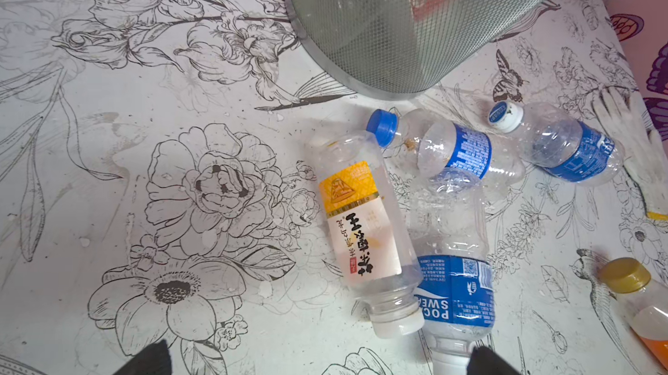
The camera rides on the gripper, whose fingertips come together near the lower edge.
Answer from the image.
Input: Tell me the sideways offset of the crumpled blue-label bottle located at (455, 272) relative to the end effector. Tell me briefly.
Output: From here, 4.3 in to the right.
Input: Robot, is the yellow-label bottle located at (363, 234) under 4.5 in from your finger tips? Return a boolean.
Output: False
Input: How far in the gripper's pointing direction does the crumpled blue-label bottle located at (455, 272) lie beyond the fingertips? Tell me briefly.
Output: About 5.0 in.
